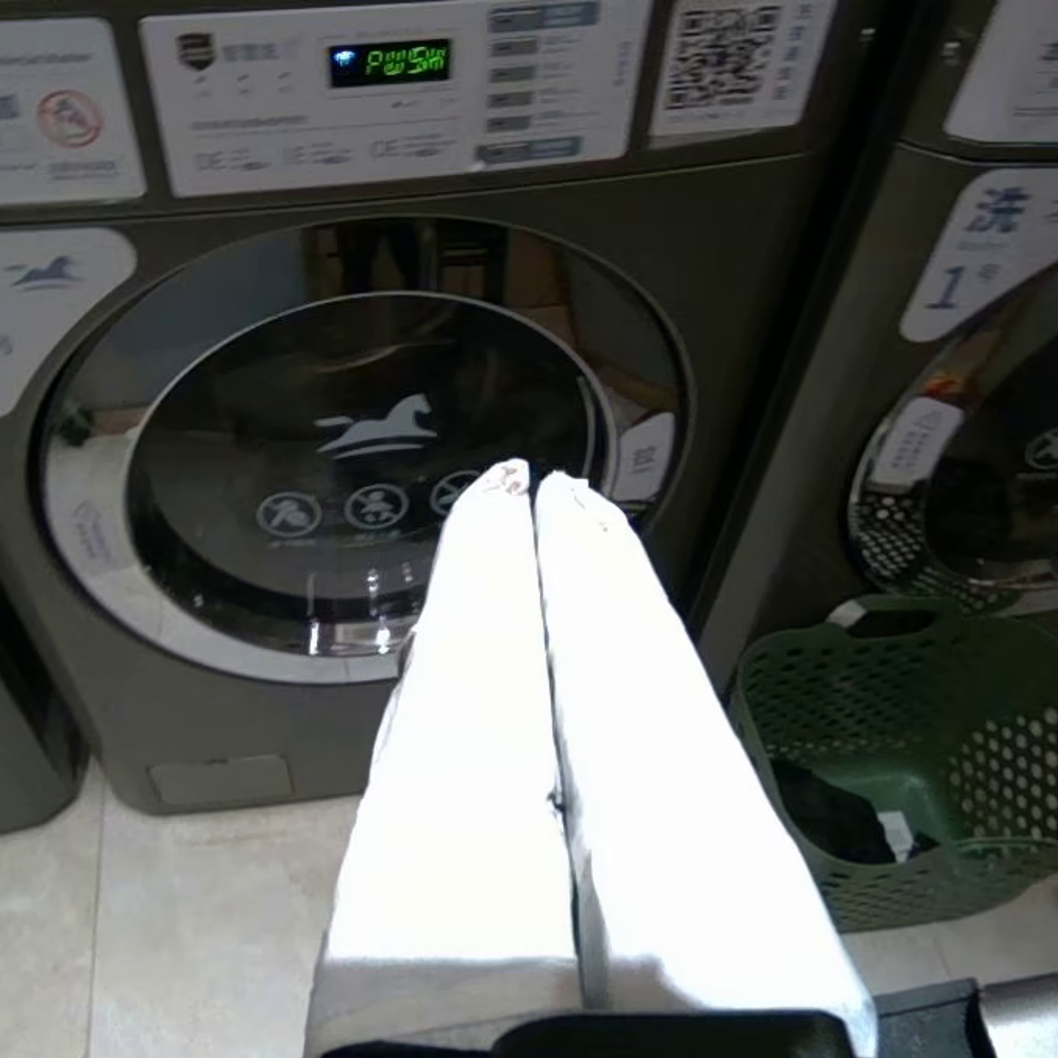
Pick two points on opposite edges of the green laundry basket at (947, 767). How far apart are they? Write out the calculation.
Real span ≈ 37.9 cm
Edges: (861, 599), (1013, 896)
Apparent span = √((1013 - 861)² + (896 - 599)²) = 334 px
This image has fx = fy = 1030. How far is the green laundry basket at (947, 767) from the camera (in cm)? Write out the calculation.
Depth = focal length × real span / apparent span = 1030 × 37.9 / 334 = 116.9 cm
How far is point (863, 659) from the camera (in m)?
1.156
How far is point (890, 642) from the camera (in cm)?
113.6
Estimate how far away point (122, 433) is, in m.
0.770
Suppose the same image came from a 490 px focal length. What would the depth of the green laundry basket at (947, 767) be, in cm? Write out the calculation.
Depth = focal length × real span / apparent span = 490 × 37.9 / 334 = 55.6 cm
